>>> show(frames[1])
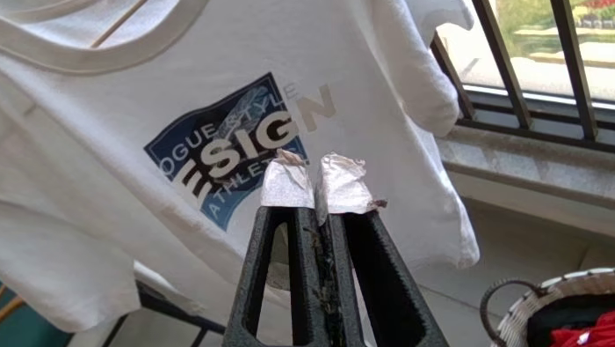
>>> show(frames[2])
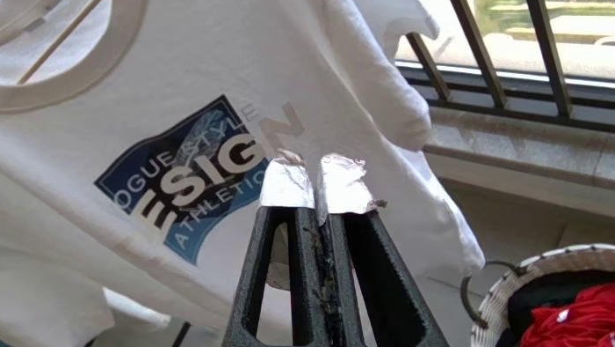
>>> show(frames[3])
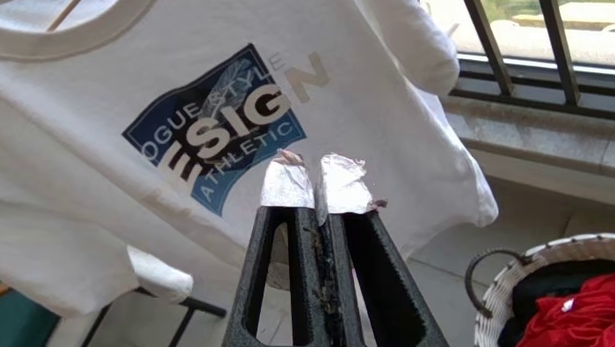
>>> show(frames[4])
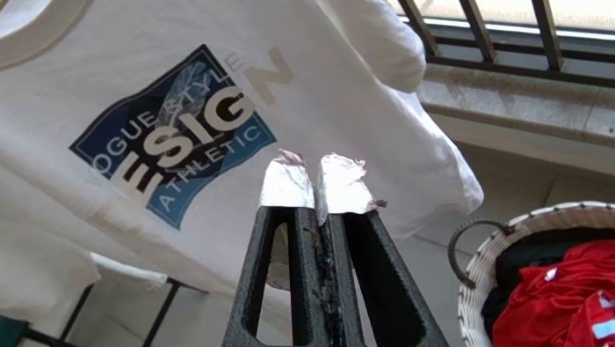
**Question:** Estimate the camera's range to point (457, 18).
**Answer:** 122.5 centimetres.

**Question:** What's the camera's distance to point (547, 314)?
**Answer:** 92.1 centimetres.

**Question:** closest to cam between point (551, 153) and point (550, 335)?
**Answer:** Point (550, 335).

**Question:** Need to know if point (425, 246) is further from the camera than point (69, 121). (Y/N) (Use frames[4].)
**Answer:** Y.

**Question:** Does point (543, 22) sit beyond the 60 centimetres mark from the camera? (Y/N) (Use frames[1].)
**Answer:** Y.

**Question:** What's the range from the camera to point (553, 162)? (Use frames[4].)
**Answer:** 126.6 centimetres.

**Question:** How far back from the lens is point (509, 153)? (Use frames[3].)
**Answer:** 119.2 centimetres.

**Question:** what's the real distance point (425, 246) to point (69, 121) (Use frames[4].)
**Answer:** 114.2 centimetres.

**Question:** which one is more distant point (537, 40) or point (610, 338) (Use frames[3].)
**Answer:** Point (537, 40).

